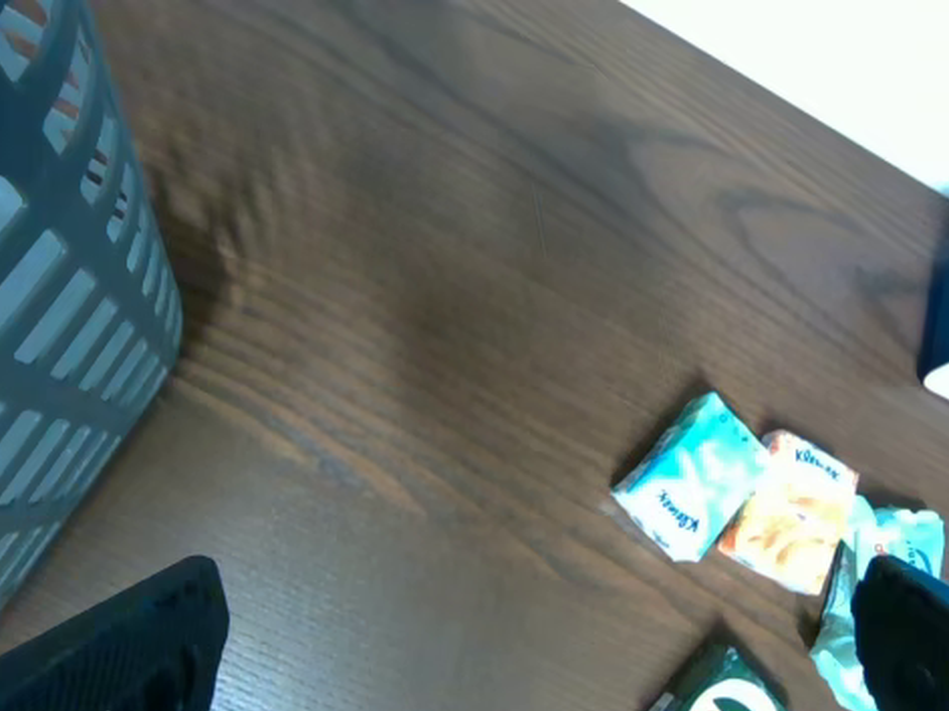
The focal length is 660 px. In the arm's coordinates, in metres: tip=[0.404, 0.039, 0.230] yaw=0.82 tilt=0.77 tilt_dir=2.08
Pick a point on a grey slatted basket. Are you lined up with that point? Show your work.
Grey slatted basket: pixel (31, 285)
Going straight down, the gripper lands at: (389, 557)
Offset right in the picture ~ -0.103 m
Offset up in the picture ~ 0.065 m
Picture right, in the arm's axes = (cos(yaw), sin(yaw)) = (cos(0.82), sin(0.82)) = (0.682, 0.731)
Picture up, in the arm's axes = (-sin(yaw), cos(yaw)) = (-0.731, 0.682)
Move = offset right * picture right + offset up * picture up = -0.103 * (0.682, 0.731) + 0.065 * (-0.731, 0.682) = (-0.118, -0.031) m
Target = tip + move = (0.404, 0.039) + (-0.118, -0.031) = (0.286, 0.008) m
Distance to move = sqrt((-0.118)**2 + (-0.031)**2) = 0.122 m
Lined up (within 0.02 m)? 0.122 >= 0.02, so no
